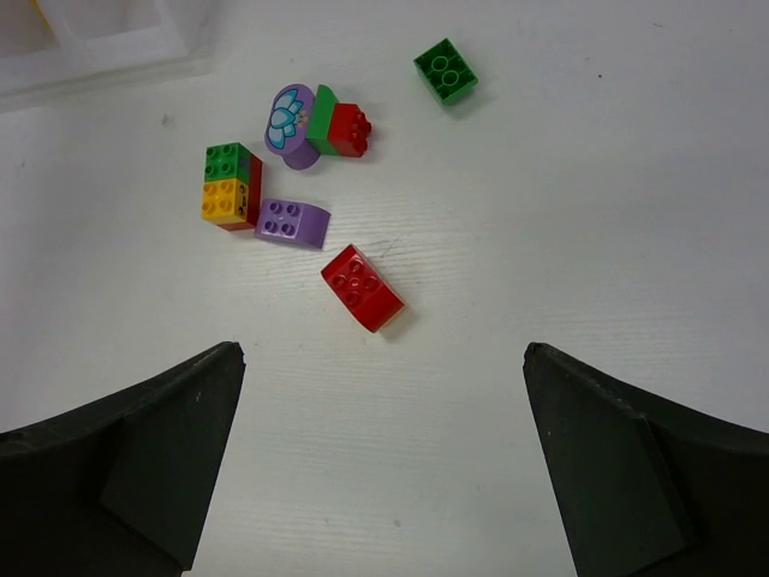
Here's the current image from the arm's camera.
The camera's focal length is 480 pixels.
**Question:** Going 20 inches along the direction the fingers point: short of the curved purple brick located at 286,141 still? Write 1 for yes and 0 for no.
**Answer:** 0

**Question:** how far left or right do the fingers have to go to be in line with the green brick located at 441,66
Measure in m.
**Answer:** Right: 0.047 metres.

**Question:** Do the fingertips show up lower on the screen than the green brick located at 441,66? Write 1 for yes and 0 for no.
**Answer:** 1.

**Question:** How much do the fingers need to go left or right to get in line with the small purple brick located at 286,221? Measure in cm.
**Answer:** Left: 7.7 centimetres.

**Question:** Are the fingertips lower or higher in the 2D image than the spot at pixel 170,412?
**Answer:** Higher.

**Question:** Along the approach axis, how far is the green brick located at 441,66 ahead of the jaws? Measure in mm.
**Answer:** 297 millimetres.

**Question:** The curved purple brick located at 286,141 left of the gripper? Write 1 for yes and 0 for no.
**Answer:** 1

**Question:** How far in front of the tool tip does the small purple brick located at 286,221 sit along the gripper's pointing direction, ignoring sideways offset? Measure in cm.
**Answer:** 20.7 centimetres.

